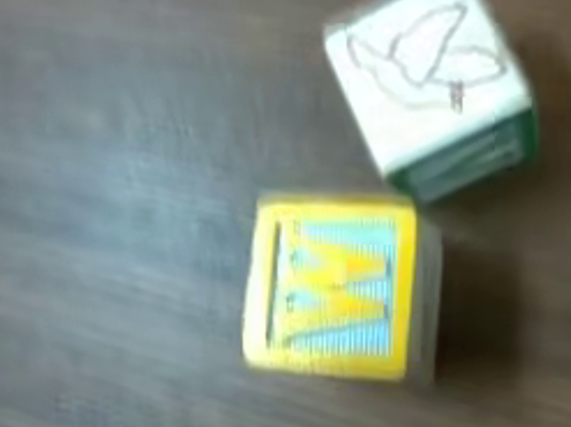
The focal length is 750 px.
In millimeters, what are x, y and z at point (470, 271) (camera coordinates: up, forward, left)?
(-12, 153, -39)

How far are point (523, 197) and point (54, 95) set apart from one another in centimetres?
12.2

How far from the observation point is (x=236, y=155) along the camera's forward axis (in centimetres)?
17.8

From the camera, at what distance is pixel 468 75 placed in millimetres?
131

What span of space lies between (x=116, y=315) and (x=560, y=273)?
10.1 centimetres

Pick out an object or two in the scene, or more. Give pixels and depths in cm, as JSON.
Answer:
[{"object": "yellow cube", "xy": [345, 282], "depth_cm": 13.0}, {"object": "bird-marked cube", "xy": [433, 75], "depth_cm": 13.3}]

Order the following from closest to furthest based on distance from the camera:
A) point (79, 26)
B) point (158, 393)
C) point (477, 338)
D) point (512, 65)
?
point (512, 65) < point (477, 338) < point (158, 393) < point (79, 26)

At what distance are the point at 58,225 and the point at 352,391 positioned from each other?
0.085 metres

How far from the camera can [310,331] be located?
5.14 inches

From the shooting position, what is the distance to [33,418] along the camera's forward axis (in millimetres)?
181

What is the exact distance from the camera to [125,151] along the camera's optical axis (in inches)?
7.42

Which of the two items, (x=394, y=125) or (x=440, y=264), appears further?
(x=440, y=264)

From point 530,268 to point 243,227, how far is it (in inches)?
2.53

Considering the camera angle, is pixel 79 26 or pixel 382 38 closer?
pixel 382 38

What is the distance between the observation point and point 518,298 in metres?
0.149

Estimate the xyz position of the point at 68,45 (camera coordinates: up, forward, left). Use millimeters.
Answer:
(44, 202, 57)

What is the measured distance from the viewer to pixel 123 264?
0.182 m

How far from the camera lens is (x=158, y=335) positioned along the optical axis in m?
0.175
